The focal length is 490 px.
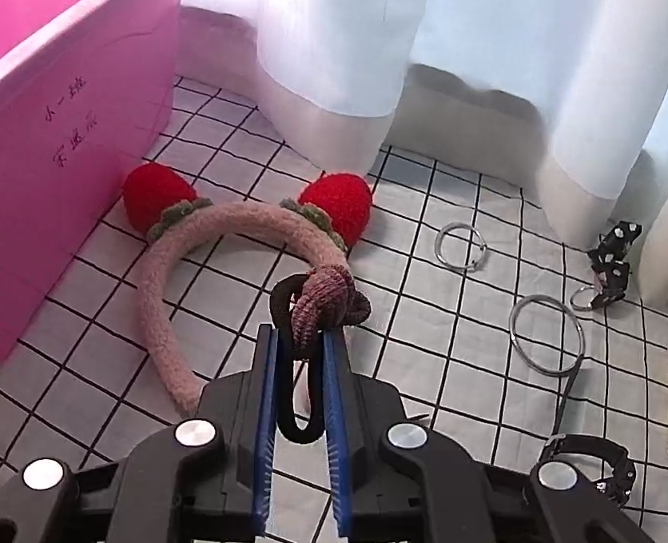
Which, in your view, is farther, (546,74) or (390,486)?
(546,74)

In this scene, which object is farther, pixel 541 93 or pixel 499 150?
pixel 499 150

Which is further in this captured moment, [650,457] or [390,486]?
[650,457]

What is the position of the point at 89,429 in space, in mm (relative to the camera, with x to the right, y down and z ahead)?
(-148, 101, 266)

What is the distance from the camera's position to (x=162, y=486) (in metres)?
0.066

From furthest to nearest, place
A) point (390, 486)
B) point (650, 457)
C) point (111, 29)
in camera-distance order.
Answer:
point (650, 457) > point (111, 29) > point (390, 486)

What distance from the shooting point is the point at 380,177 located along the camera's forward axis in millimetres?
443

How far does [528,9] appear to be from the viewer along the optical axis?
348 mm

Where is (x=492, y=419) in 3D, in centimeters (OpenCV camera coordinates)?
(11.0, 10.4, 32.0)

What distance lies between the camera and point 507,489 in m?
0.074

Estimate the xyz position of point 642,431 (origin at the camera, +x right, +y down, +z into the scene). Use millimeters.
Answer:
(251, 136, 328)

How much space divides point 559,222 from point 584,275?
0.055 meters

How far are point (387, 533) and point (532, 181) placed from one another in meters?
0.447

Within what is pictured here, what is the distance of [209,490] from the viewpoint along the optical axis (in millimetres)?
71

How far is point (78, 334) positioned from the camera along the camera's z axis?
0.986ft

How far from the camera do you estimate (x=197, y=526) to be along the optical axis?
68 millimetres

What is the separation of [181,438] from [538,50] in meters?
0.418

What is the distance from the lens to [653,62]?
10.76 inches

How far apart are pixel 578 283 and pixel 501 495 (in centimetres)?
38.6

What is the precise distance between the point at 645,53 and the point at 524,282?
8.31 inches

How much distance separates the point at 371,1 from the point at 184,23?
0.229 metres

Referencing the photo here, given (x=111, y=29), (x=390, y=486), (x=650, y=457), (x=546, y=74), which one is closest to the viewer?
(x=390, y=486)

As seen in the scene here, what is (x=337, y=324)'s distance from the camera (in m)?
0.124
